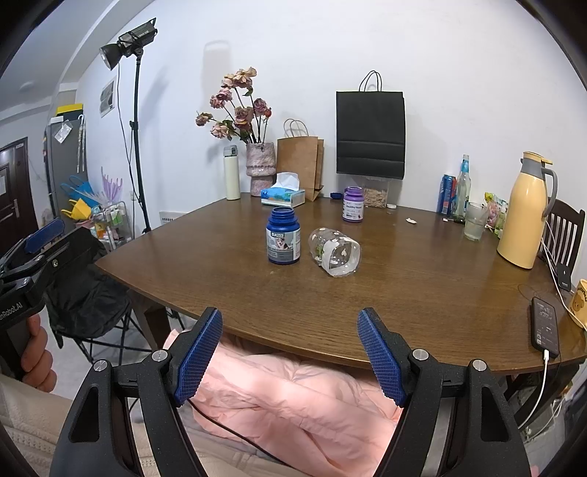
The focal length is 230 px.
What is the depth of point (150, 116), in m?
1.134
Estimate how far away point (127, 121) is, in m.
1.226
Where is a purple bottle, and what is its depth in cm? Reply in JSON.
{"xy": [353, 207], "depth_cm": 62.6}
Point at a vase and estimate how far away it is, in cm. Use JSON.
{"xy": [261, 161], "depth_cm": 89.6}
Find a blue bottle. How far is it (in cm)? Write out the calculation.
Position in the image: (282, 226)
Edge pixels: (266, 236), (300, 235)
Apparent size = √((300 − 266)² + (236 − 235)²) = 34 px
Physical size ≈ 6.1 cm
Distance from the camera = focal length × physical size / apparent size = 230 × 6.1 / 34 = 41.3 cm
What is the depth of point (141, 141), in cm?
125.0
